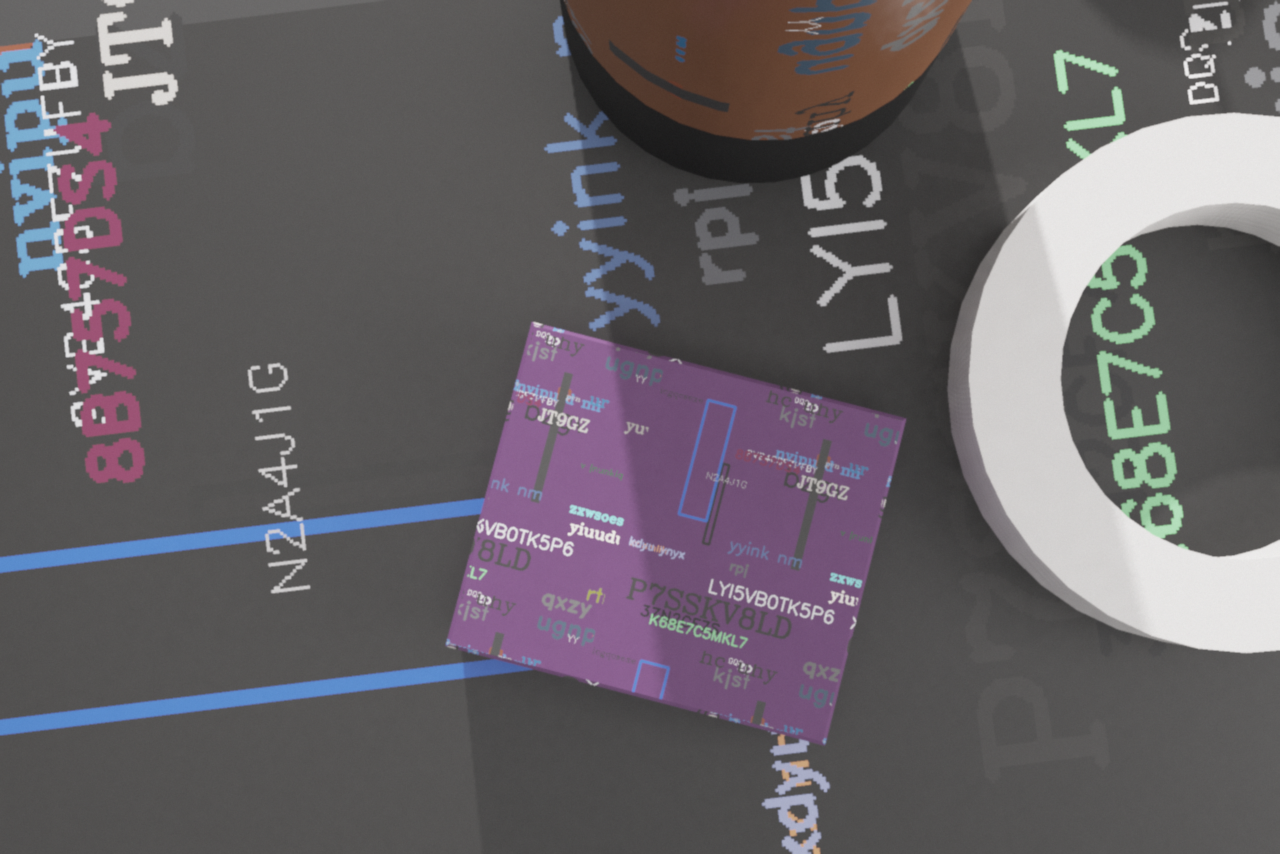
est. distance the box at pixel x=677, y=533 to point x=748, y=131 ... 8.3 centimetres
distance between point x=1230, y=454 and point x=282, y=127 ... 22.8 centimetres
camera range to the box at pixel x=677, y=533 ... 33.4 centimetres
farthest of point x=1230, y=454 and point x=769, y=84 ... Point x=1230, y=454
